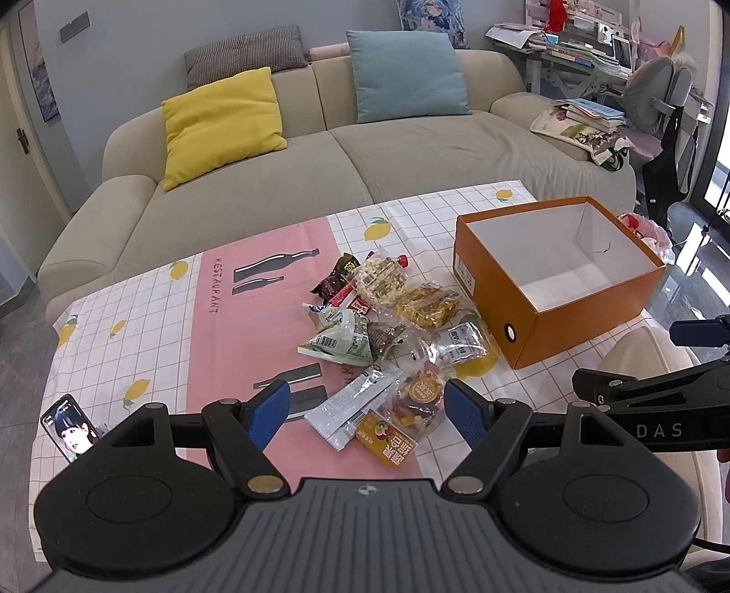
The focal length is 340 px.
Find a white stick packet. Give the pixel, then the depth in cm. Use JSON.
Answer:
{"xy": [351, 406], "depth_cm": 40.5}

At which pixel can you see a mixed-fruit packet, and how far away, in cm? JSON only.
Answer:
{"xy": [411, 401], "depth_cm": 36.0}

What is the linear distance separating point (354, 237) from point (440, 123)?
0.72 m

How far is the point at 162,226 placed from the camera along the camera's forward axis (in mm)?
818

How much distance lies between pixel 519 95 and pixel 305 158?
107.3 centimetres

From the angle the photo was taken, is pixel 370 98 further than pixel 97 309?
Yes

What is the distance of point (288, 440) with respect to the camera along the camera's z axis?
1.295ft

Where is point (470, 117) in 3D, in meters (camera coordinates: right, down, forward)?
(0.393, -0.708, 1.110)

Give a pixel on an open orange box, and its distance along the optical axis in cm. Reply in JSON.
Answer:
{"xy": [557, 278], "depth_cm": 53.9}

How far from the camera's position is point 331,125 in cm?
123.2

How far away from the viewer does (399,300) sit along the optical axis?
500mm

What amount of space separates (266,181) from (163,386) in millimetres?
629

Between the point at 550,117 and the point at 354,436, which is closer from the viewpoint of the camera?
the point at 354,436

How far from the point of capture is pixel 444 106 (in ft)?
3.71

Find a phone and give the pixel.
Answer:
(69,426)

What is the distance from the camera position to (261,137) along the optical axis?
3.246ft

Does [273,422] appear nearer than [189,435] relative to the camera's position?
No

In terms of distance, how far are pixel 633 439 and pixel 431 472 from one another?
0.33 metres

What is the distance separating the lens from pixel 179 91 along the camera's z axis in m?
1.12

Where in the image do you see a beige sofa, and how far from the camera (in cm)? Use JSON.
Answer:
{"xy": [320, 164], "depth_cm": 93.2}

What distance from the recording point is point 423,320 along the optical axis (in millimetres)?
463

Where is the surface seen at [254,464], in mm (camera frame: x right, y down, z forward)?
(-25, 35, 67)
